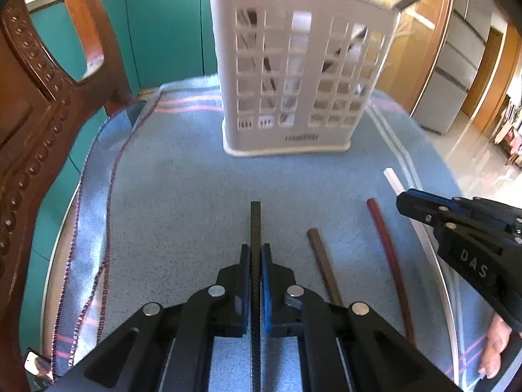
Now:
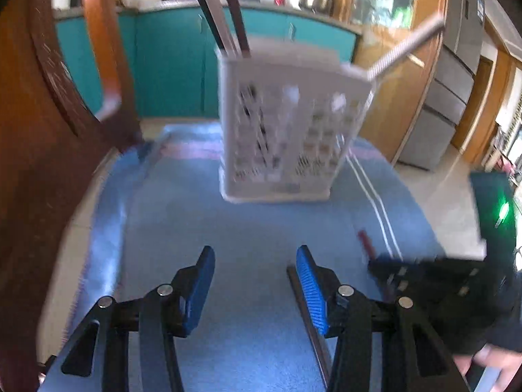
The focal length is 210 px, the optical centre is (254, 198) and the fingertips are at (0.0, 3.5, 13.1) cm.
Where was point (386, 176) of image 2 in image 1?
[409, 129]
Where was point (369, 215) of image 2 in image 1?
[396, 168]
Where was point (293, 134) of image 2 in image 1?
[306, 71]
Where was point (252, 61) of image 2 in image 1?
out of view
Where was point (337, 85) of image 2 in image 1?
[355, 12]
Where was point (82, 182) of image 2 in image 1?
[60, 152]
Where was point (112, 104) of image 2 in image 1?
[95, 66]
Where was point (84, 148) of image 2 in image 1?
[59, 113]
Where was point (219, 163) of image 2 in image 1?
[220, 115]
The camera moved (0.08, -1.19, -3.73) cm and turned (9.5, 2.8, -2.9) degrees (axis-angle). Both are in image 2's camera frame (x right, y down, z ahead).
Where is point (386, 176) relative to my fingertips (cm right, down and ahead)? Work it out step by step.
Match in image 1: (409, 129)
Lens distortion: too large to triangulate
Estimated depth ≈ 28.2 cm
Right of the camera ≈ 20.9 cm
Down from the camera ≈ -3.5 cm
From the fingertips = (right, down, depth) - fingertips = (20.9, -3.5, 28.2) - (0.0, 3.5, 13.1) = (20.9, -7.0, 15.1) cm
Between the fingers? no
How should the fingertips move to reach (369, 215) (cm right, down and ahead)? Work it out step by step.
Match in image 1: (396, 168)
Lens distortion: too large to triangulate
Estimated depth ≈ 23.5 cm
Right of the camera ≈ 14.5 cm
Down from the camera ≈ 2.1 cm
From the fingertips = (right, down, depth) - fingertips = (14.5, 2.1, 23.5) - (0.0, 3.5, 13.1) = (14.5, -1.4, 10.4) cm
Between the fingers? no
